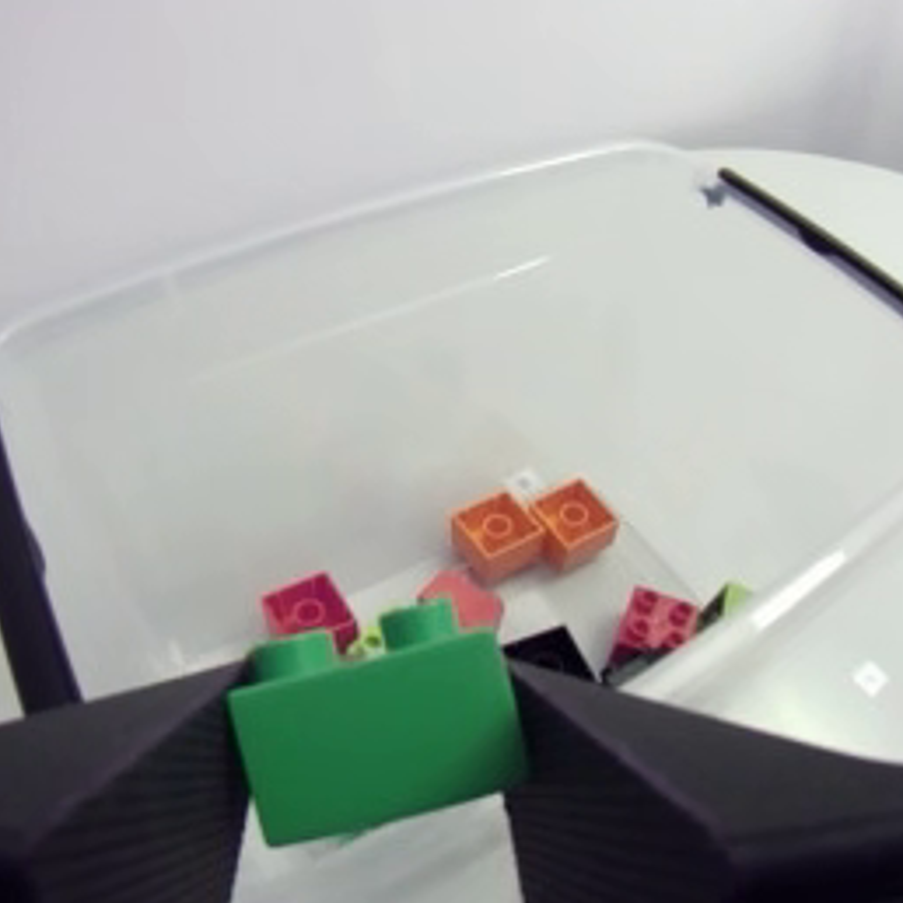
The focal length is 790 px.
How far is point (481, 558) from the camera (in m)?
0.350
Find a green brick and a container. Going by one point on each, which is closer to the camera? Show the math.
Green brick: at (379, 722), depth: about 8.4 cm
Container: at (337, 355), depth: about 28.0 cm
Depths: 8.4 < 28.0
Closer: green brick
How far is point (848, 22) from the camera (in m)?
0.713
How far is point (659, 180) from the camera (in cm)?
29.4
